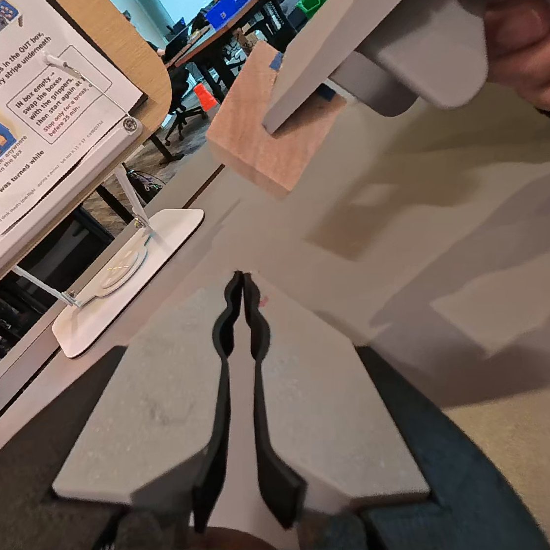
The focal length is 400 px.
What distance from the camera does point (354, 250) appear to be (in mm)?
264

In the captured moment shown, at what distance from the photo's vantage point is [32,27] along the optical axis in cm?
35.2

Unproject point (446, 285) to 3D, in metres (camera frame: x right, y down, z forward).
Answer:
(0.083, 0.007, 0.203)

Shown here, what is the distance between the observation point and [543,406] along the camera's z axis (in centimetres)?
14.2

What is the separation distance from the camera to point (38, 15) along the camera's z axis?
1.163ft

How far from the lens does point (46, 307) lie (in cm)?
178.5

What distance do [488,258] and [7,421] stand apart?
45.9 centimetres

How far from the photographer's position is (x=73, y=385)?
0.08 metres

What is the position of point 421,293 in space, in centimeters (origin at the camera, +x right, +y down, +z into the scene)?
(7.3, 1.1, 20.8)

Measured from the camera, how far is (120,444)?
6.7 cm

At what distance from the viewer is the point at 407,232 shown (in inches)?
9.76

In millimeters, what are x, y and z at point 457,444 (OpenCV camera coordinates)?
(33, 32, 73)

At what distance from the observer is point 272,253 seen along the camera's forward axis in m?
0.32
